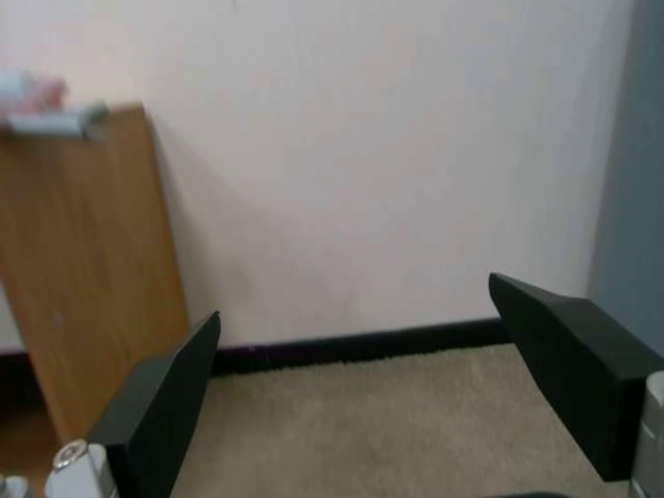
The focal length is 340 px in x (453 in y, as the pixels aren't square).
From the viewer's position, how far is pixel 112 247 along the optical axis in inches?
18.29

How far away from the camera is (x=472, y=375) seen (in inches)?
26.31

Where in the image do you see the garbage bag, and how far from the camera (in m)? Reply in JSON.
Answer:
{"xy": [30, 93], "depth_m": 0.343}

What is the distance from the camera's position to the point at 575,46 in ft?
1.831

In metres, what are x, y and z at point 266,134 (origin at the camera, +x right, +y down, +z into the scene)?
(-0.117, -0.154, 0.594)

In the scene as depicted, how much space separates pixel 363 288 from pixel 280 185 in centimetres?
22.4

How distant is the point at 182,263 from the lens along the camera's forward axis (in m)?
0.657

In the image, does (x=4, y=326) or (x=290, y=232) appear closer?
(x=4, y=326)

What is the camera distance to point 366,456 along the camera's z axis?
21.92 inches

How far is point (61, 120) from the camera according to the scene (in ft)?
1.037

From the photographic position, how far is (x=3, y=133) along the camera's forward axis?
12.42 inches

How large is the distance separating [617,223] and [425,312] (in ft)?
1.173

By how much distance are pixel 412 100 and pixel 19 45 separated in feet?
2.157

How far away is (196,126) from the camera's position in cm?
58.9

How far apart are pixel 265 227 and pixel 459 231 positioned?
37.5 cm

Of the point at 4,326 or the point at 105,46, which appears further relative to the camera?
the point at 105,46

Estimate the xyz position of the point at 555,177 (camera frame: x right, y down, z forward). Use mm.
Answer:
(415, -102, 622)
